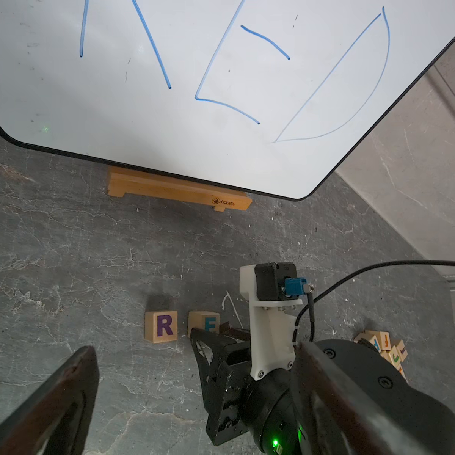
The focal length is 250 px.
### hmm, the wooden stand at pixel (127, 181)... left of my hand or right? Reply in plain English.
With the gripper as reference, the wooden stand at pixel (127, 181) sits to the left.

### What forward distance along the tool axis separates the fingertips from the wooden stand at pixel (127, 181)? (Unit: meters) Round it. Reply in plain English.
The axial distance from the jaws to the wooden stand at pixel (127, 181) is 0.20 meters.

